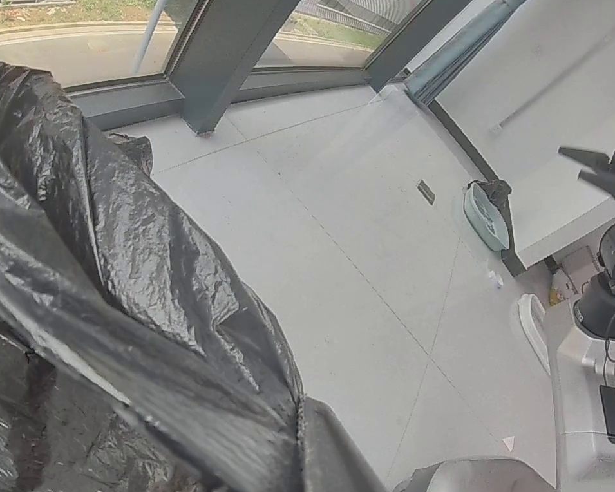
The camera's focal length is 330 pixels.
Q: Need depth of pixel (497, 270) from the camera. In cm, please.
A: 167.0 cm.
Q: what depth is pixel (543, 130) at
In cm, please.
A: 220.3 cm.
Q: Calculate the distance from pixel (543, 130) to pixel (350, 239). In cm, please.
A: 229.8 cm.
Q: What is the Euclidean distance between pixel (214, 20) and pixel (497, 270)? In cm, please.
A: 172.9 cm.
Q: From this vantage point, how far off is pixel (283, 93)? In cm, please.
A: 108.9 cm.
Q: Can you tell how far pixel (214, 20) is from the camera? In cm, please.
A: 57.5 cm.
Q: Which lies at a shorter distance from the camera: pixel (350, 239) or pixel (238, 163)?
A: Pixel (238, 163).
